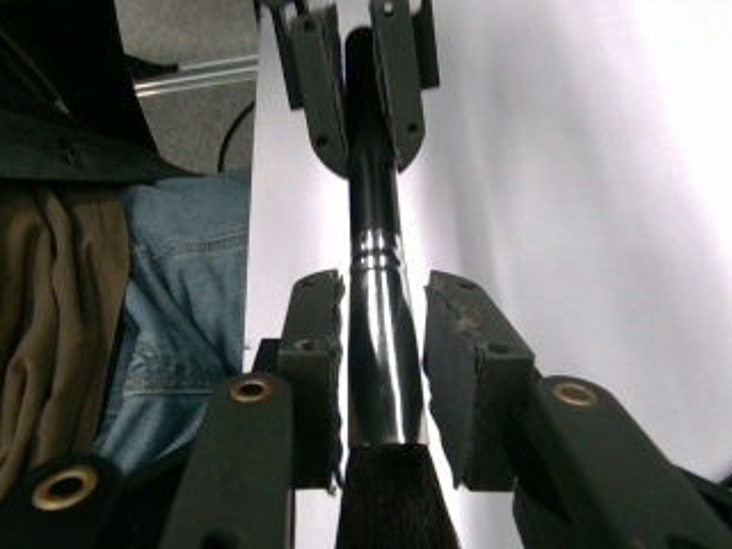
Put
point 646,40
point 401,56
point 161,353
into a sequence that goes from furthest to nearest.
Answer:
point 161,353
point 646,40
point 401,56

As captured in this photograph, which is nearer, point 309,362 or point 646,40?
point 309,362

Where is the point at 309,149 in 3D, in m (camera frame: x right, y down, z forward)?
(-0.028, -0.061, 0.240)

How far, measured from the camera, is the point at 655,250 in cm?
19.7

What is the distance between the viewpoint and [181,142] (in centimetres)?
115.2

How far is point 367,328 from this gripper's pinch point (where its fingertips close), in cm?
2.1

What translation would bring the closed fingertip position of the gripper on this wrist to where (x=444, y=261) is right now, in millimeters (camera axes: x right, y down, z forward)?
(31, -14, 93)

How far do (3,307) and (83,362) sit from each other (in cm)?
4.8

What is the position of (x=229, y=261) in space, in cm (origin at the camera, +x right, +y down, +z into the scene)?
(-9.2, -0.8, 32.8)

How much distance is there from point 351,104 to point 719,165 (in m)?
0.172

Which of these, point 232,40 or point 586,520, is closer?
point 586,520

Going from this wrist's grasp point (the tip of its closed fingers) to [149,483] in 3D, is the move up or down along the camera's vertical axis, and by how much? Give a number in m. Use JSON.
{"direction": "down", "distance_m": 0.017}

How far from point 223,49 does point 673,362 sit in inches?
53.02

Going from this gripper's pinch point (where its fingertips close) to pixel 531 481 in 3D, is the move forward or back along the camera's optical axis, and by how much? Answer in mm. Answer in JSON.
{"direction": "back", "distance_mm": 47}

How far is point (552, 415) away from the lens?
0.065 meters

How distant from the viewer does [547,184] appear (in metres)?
0.215

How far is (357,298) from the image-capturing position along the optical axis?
0.095 meters

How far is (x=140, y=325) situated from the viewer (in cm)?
28.4

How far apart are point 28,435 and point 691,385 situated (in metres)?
0.282

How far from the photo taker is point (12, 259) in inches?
10.08

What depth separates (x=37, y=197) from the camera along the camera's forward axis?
11.35 inches

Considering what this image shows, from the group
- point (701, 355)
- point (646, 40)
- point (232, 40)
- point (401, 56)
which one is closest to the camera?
point (401, 56)

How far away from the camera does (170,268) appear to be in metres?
0.325

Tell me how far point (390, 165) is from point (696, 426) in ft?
0.459

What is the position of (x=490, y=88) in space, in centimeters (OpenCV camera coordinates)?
(5.9, -8.9, 24.1)

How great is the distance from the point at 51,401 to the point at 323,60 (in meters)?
0.232

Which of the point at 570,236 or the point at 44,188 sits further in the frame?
the point at 44,188
